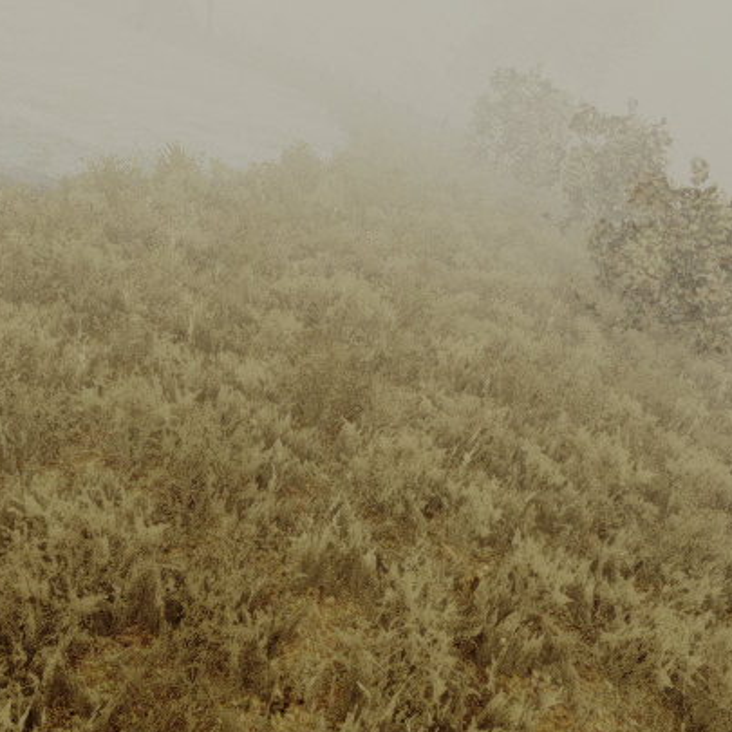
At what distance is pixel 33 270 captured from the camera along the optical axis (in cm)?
496

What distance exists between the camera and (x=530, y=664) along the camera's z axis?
3358 mm

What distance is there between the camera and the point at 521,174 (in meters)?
16.9

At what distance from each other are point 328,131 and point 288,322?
16.4 metres

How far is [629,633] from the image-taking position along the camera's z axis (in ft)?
10.9

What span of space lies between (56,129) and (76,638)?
10908mm

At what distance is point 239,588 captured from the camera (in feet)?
10.0

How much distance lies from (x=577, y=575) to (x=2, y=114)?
12216mm

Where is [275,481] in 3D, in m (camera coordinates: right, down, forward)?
(-0.60, 0.77, 4.16)

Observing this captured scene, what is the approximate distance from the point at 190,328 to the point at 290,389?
3.24ft

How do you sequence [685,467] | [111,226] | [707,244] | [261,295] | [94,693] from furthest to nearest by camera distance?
[707,244] → [111,226] → [261,295] → [685,467] → [94,693]

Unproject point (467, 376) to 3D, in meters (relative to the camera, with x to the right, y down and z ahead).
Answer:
(1.01, 0.09, 5.65)

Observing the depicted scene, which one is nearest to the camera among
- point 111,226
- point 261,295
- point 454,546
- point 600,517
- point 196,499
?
point 196,499

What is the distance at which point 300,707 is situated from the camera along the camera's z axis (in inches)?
117

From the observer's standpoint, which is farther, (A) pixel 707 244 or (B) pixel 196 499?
(A) pixel 707 244

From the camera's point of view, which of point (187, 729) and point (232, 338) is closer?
point (187, 729)

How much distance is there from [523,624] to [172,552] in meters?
2.04

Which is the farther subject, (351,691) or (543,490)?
(543,490)

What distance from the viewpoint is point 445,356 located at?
5.60 meters

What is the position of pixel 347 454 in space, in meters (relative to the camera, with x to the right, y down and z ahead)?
(-0.11, 0.63, 4.35)

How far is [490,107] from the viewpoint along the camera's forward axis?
58.1 feet
